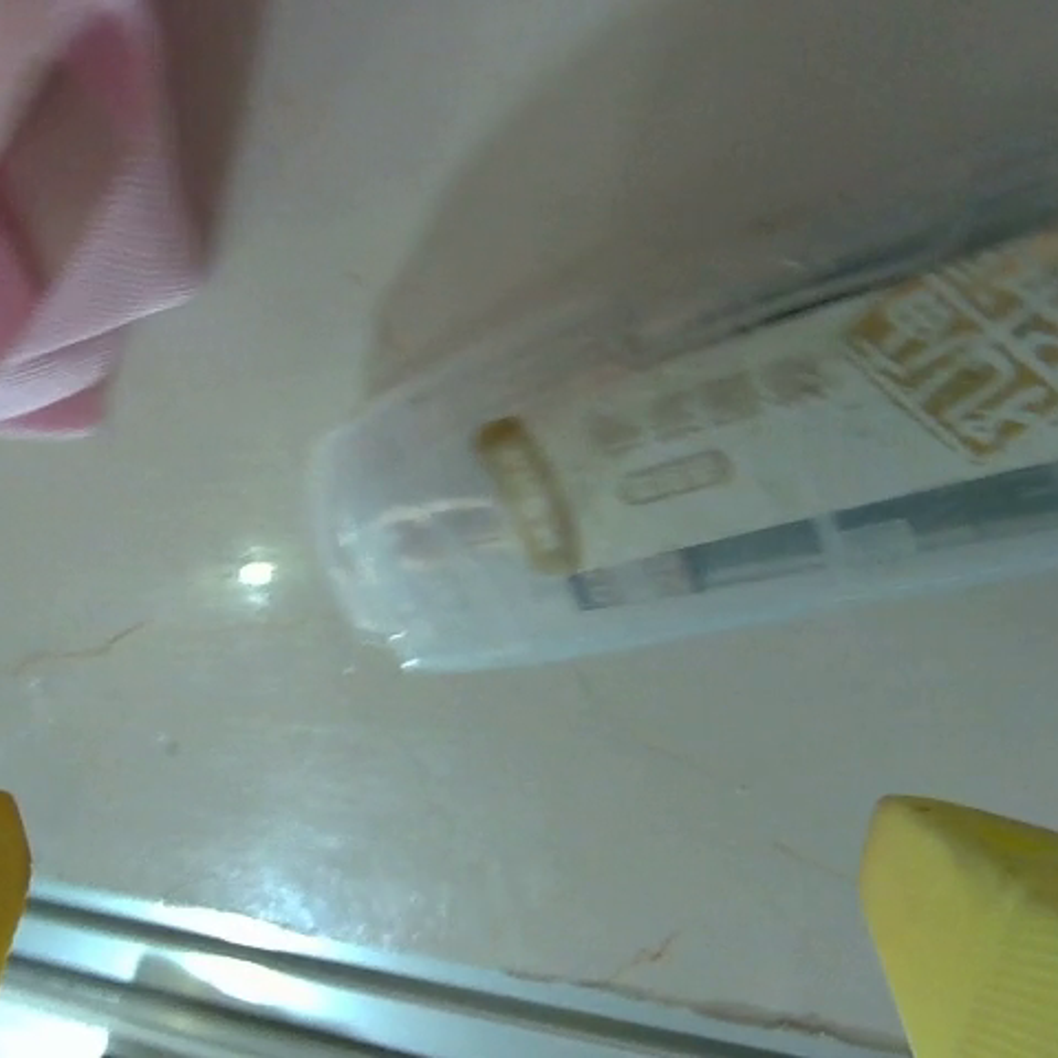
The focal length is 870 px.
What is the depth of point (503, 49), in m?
0.101
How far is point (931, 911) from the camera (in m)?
0.082
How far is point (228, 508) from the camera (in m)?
0.149
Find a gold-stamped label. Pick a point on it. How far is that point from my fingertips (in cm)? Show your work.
Where the fingertips would meet: pixel (444, 838), depth ≈ 9.4 cm
Gold-stamped label: pixel (992, 347), depth ≈ 8.2 cm
Ahead = object depth - fingertip depth = 8.2 - 9.4 = -1.2 cm
Right of the fingertips ≈ 5.2 cm
Down from the fingertips ≈ -5.1 cm
Straight-line distance = sqrt(ahead^2 + right^2 + down^2) = sqrt((-1.2)^2 + 5.2^2 + (-5.1)^2) = 7.4 cm
